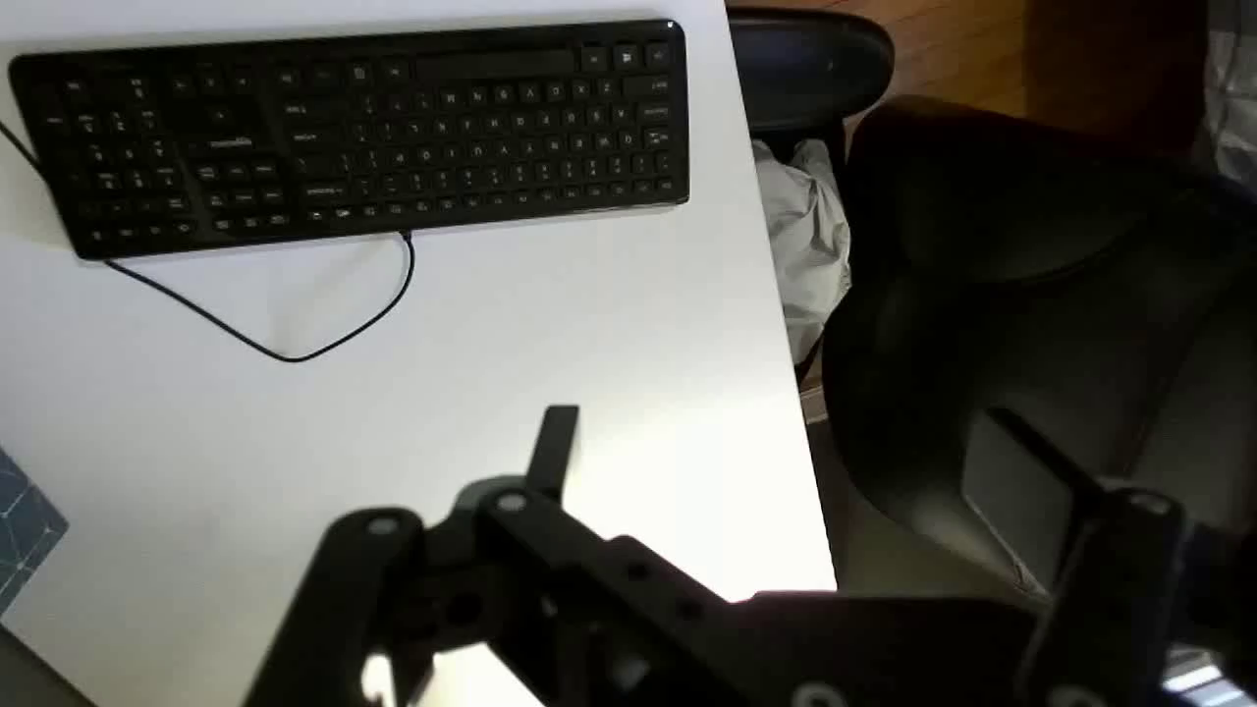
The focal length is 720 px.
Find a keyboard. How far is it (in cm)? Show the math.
Position in the image: (345, 138)
Opposite edges: (33, 158), (688, 118)
Size in the image = √((688 - 33)² + (158 - 118)²) = 656 px
Actual size ≈ 46.1 cm
Distance from the camera = focal length · actual size / size in the image = 720 · 46.1 / 656 = 50.6 cm
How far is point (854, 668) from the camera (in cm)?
8.2
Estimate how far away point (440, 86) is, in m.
0.519
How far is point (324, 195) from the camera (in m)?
0.537
